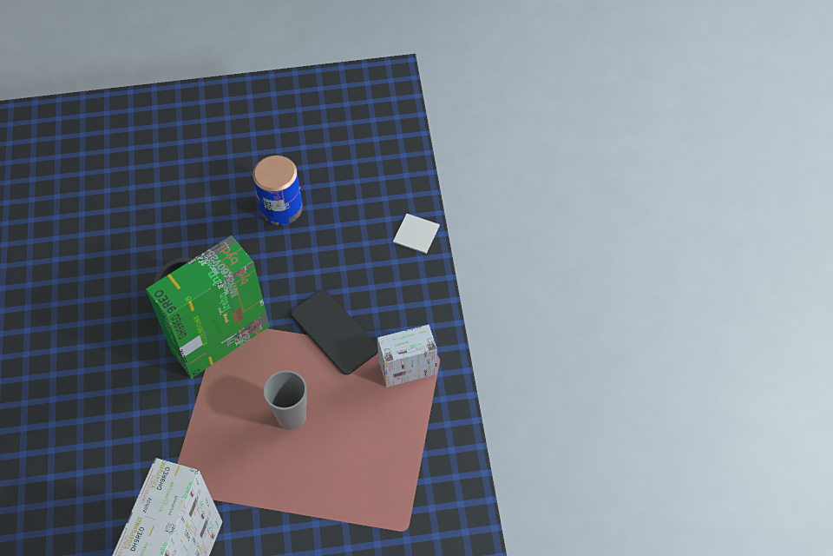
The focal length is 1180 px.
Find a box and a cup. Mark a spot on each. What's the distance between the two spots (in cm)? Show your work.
Box: at (210, 306), depth ~ 178.4 cm
Cup: at (287, 395), depth ~ 185.2 cm
Gap in the image plane ~ 17.9 cm
Depth gap = 185.2 - 178.4 = 6.8 cm
Distance = sqrt(gap in the image plane**2 + depth gap**2) = sqrt(17.9**2 + 6.8**2) = 19.1 cm
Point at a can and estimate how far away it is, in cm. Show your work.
Location: (278, 189)
Edges: (271, 156), (284, 224)
Span in the image = sqrt((284 - 271)**2 + (224 - 156)**2) = 69 px
Real span ~ 12.2 cm
Depth = focal length * real span / span in the image = 1180 * 12.2 / 69 = 208.6 cm
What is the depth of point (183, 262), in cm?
196.4
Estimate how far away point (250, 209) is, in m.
2.071
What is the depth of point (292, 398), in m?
1.859
